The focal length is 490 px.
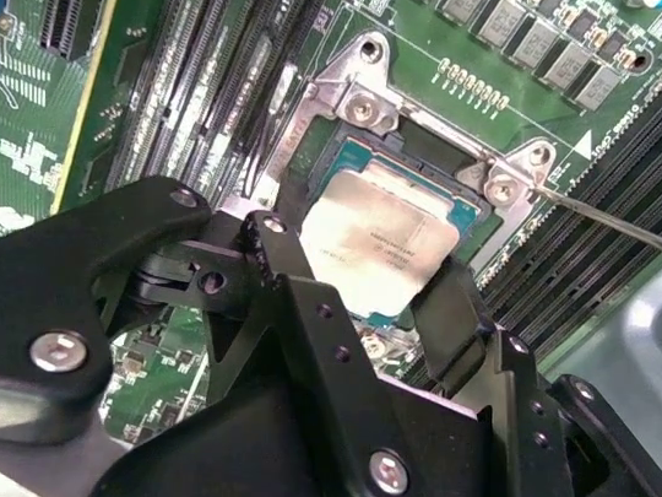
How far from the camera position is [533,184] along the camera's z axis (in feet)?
0.451

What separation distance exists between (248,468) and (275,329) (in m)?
0.031

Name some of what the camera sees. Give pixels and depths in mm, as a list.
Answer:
- open motherboard socket (364,95): 125 mm
- cpu (370,236): 144 mm

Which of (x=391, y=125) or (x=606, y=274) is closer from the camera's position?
(x=391, y=125)

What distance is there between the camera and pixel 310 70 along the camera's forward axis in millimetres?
127

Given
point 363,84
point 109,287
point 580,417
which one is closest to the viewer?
point 109,287

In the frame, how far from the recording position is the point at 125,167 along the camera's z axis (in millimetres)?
141

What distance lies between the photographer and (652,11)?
4.66 inches

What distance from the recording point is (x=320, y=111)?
13.2cm

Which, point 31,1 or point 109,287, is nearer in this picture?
point 109,287

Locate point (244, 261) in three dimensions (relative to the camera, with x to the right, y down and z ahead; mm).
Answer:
(-19, 3, 110)

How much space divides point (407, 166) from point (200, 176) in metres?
0.060

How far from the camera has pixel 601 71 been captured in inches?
4.71

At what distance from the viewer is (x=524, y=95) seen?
12.9 cm

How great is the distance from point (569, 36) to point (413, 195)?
5.5cm

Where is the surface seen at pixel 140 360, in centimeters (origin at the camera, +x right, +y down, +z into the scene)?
(-7.3, 4.3, 18.4)

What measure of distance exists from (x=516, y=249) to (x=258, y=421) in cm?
11.2

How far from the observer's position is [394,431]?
70mm
